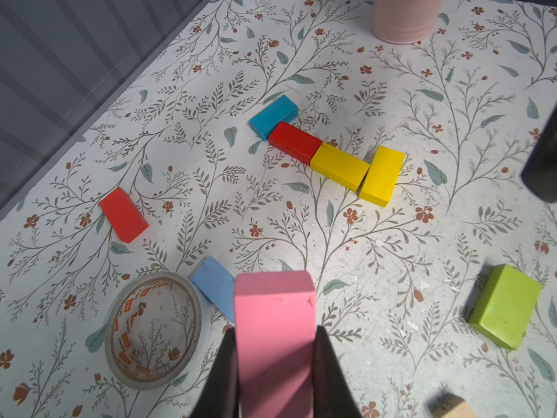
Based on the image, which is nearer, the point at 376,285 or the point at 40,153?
the point at 376,285

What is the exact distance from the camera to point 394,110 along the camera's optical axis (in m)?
0.30

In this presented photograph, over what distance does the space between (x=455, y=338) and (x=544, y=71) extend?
1.117ft

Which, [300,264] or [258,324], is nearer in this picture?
[258,324]

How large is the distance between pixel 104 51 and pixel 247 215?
13.42 inches

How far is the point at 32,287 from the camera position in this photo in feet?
0.86

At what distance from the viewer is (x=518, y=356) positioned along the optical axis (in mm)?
201

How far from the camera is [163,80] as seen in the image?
36.5 cm

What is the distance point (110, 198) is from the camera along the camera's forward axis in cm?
27.8

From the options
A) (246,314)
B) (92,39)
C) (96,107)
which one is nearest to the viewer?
(246,314)

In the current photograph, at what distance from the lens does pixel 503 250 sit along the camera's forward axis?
23.2 centimetres

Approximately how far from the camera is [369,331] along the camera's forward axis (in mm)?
217

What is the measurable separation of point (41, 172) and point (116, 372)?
0.31 metres

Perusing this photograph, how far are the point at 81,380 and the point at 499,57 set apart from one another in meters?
0.60

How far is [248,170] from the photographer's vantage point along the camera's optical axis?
29.2cm

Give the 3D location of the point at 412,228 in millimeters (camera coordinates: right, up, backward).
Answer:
(140, -19, -247)

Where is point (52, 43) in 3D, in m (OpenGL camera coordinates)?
(-0.297, 0.203, -0.302)

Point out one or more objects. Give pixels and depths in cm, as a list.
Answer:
- table (411, 253): 23.8 cm
- pink block (274, 300): 7.8 cm
